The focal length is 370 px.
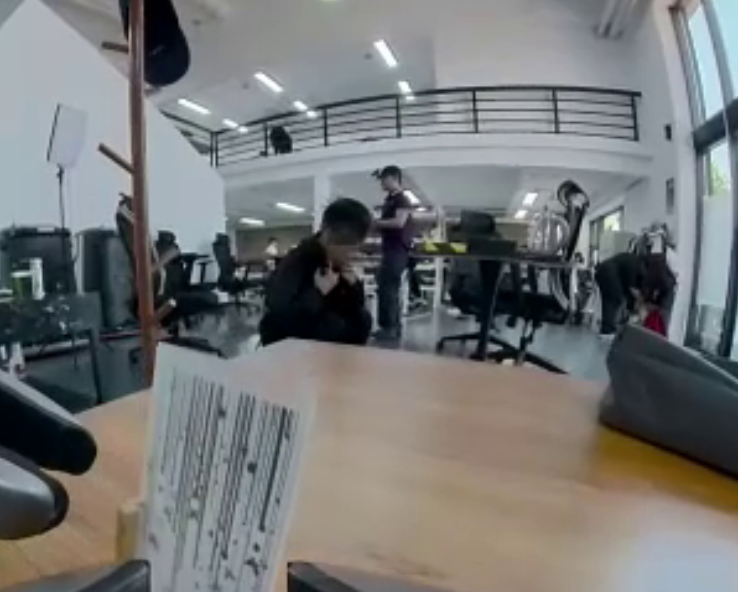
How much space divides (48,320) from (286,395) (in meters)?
1.453

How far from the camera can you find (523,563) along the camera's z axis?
0.759ft

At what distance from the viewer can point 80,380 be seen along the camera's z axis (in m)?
1.616

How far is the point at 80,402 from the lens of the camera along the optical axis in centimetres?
126.8

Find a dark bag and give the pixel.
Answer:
(714, 409)

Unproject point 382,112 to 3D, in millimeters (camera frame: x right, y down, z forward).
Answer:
(352, -2993, 6328)

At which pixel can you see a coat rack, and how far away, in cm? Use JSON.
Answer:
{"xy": [139, 157], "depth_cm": 68.3}

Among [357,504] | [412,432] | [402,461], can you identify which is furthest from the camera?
[412,432]

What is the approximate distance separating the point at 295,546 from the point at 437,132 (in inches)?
260.65

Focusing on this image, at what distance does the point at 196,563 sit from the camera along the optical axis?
4.22 inches

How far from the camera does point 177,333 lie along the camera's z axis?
2494 millimetres

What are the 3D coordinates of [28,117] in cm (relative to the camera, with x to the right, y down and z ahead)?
(-240.1, -156.8, 203.4)

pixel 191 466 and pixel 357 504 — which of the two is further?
pixel 357 504

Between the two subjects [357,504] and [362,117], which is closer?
[357,504]

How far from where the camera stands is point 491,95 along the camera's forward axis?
6.010m

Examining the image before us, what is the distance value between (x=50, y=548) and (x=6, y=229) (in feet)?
9.573

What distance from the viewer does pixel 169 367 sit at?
0.434 feet

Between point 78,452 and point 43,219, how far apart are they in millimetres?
3217

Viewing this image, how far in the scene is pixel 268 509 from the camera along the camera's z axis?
10.2 centimetres
